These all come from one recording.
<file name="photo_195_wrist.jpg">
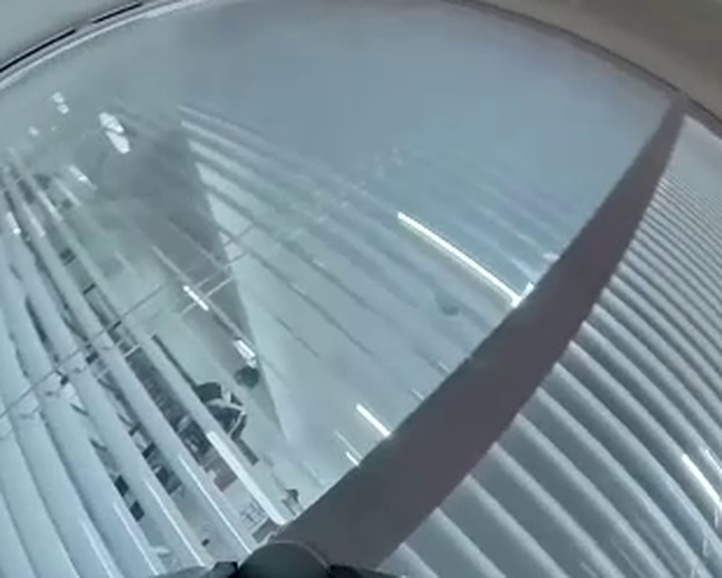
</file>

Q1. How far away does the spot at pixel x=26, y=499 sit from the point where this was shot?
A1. 0.100 metres

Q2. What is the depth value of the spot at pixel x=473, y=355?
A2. 0.163 metres

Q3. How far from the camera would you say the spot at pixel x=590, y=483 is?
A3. 0.135 metres

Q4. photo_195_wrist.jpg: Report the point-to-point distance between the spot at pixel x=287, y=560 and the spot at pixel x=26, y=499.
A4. 0.140 metres

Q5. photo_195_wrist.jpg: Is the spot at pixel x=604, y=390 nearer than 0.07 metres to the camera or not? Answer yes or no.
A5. No

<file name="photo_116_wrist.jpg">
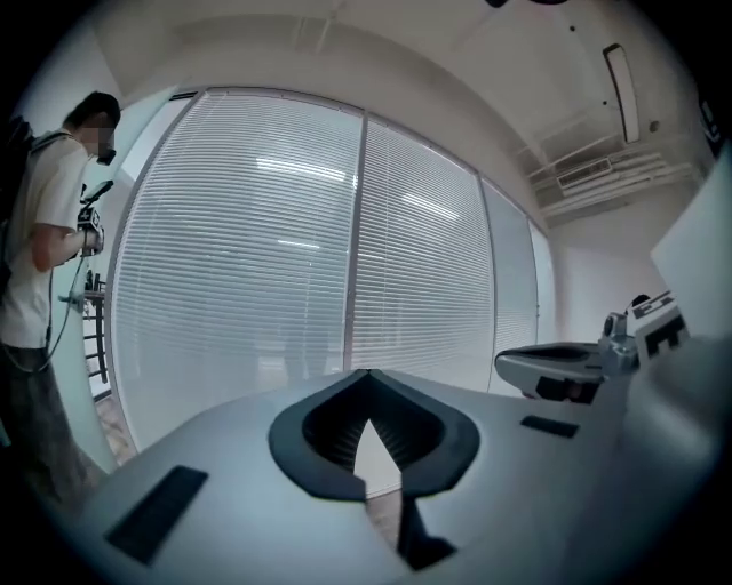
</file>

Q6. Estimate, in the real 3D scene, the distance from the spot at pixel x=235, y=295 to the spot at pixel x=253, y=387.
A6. 0.355 metres

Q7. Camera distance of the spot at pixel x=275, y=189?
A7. 0.612 metres

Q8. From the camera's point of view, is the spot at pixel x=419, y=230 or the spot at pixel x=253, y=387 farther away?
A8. The spot at pixel x=419, y=230

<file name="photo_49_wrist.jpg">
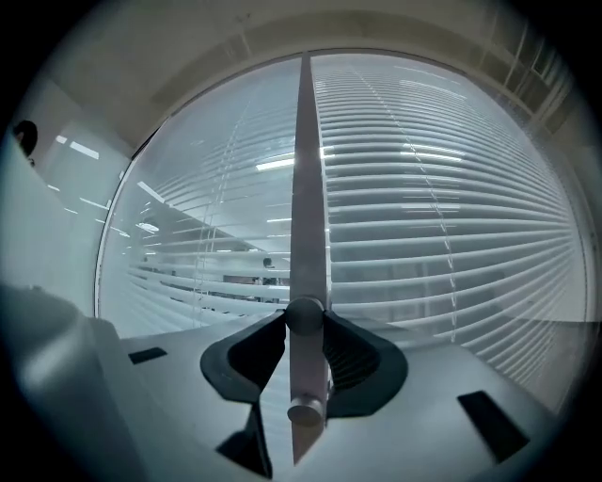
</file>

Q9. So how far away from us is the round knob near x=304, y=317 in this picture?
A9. 0.106 metres

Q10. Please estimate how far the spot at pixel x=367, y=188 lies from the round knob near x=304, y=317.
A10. 0.151 metres

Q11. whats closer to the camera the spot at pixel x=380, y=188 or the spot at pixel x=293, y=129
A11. The spot at pixel x=380, y=188

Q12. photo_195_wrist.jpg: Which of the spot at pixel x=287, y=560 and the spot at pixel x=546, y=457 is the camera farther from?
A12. The spot at pixel x=546, y=457

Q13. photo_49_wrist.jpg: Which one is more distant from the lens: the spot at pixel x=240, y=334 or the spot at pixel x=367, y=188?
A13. The spot at pixel x=367, y=188

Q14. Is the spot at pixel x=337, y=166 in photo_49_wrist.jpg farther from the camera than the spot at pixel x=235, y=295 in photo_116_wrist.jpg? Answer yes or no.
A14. No

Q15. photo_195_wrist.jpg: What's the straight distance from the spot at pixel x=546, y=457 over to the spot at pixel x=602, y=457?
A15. 0.032 metres

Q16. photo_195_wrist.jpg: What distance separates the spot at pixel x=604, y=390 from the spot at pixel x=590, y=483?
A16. 0.051 metres

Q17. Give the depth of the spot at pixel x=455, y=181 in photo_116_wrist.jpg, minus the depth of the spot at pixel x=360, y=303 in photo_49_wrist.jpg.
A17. 0.953 metres

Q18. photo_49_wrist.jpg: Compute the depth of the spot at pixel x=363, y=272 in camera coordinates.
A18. 0.131 metres

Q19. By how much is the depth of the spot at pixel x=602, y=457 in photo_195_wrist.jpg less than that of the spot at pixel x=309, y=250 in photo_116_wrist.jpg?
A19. 0.517 metres

